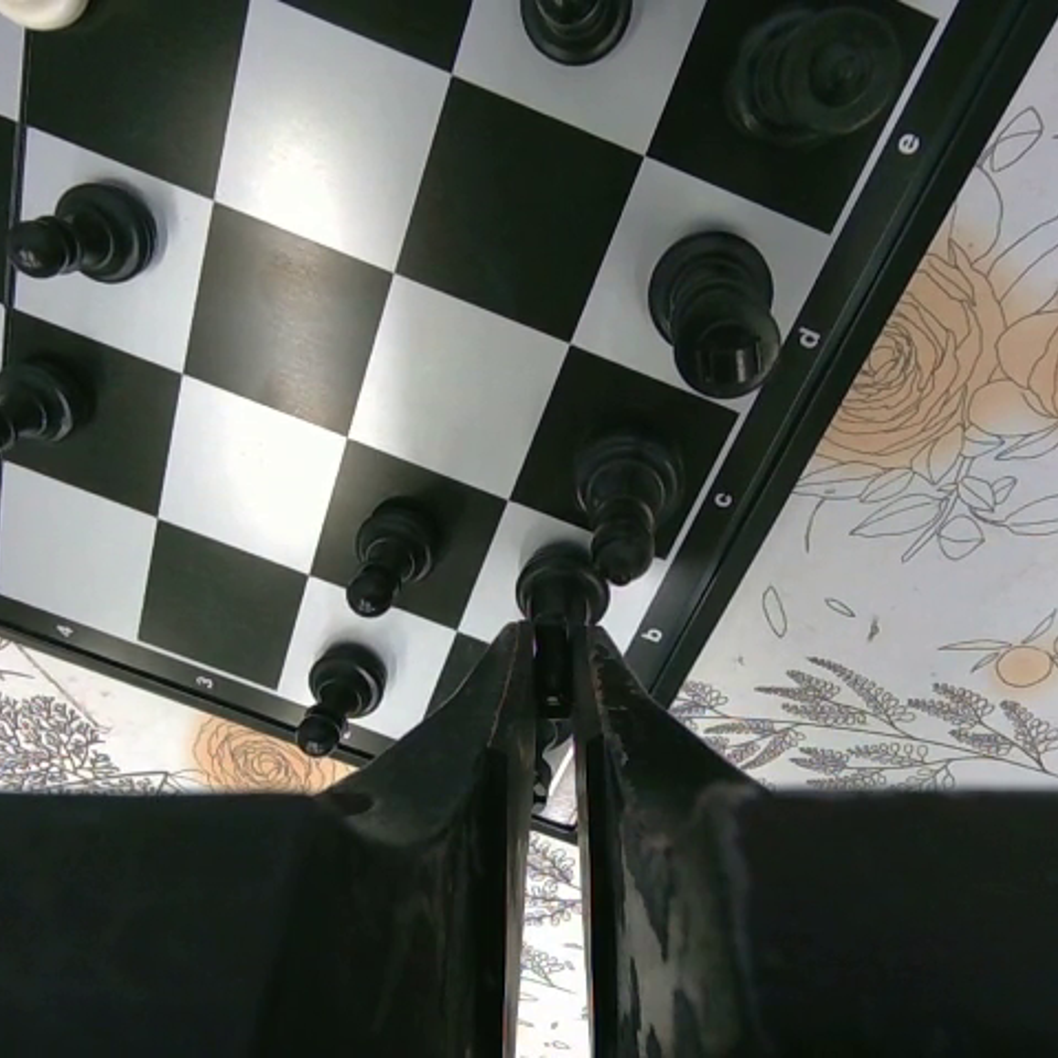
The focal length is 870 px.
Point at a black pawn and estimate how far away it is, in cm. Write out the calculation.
Position in the image: (102, 232)
Edge pixels: (15, 226), (156, 238)
Span in the image = √((156 - 15)² + (238 - 226)²) = 142 px
Real span ≈ 2.2 cm
Distance from the camera = focal length · real span / span in the image = 870 · 2.2 / 142 = 13.5 cm
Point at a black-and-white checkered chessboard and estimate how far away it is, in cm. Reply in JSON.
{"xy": [415, 214], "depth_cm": 13.9}
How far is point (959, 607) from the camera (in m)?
0.181
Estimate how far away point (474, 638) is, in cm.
17.6
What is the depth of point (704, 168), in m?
0.132
